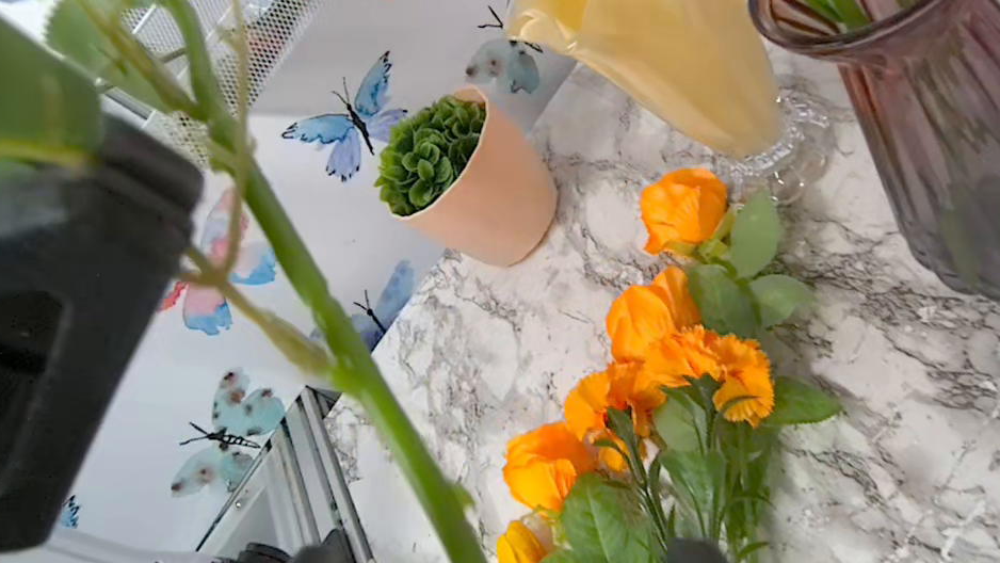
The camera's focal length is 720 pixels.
**Question:** In the camera image, which one lacks the other on its left side: the marigold @ (689, 198) or the green succulent @ (426, 154)?
**Answer:** The green succulent

**Question:** Which direction should the green succulent @ (426, 154) be nudged, left or right, to bring it sideways toward the marigold @ (689, 198) in the picture?
**Answer:** Right

